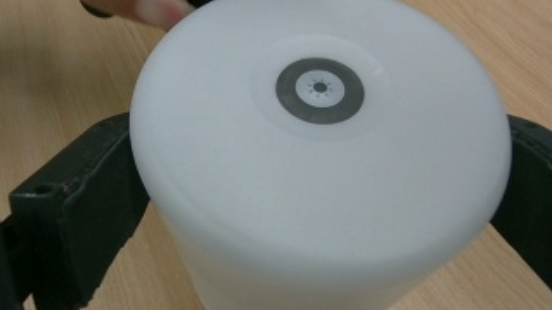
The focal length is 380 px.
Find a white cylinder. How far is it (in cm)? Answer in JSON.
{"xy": [320, 135], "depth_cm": 6.6}
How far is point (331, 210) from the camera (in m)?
0.06
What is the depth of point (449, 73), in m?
0.08
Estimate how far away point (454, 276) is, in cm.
17.2
